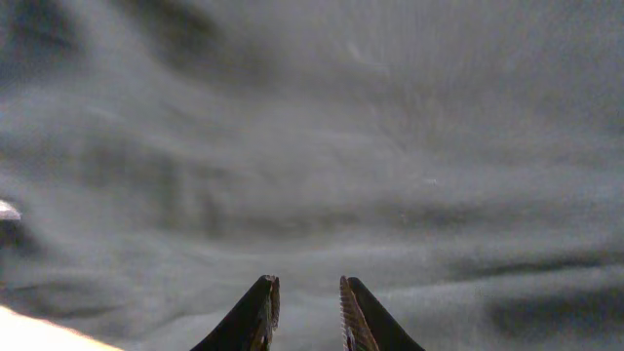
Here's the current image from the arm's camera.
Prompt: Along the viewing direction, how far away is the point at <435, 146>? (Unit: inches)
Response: 5.3 inches

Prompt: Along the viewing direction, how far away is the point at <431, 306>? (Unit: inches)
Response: 6.4 inches

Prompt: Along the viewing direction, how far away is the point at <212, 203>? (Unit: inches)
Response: 7.2 inches

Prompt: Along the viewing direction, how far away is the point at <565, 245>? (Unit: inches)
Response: 5.2 inches

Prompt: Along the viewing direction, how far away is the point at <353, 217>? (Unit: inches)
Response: 6.2 inches

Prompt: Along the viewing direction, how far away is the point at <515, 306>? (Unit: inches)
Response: 5.8 inches

